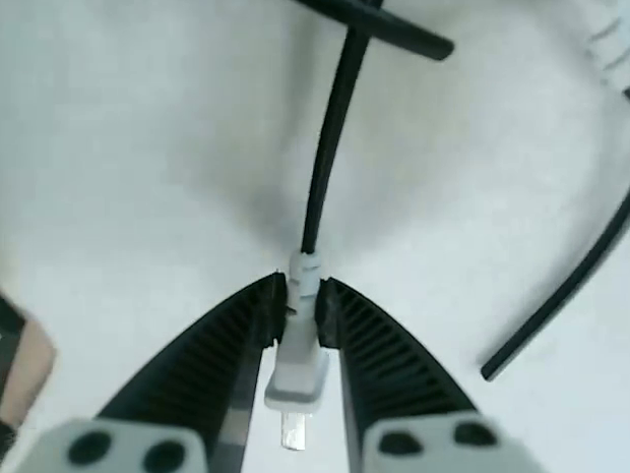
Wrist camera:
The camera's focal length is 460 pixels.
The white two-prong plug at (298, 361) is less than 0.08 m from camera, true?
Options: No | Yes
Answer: No
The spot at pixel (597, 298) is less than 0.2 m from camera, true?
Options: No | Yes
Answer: Yes
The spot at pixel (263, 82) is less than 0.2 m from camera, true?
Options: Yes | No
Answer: Yes
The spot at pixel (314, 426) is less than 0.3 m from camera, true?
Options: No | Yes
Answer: Yes
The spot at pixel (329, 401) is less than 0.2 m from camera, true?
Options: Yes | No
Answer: Yes
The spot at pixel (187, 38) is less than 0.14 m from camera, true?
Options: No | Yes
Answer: Yes
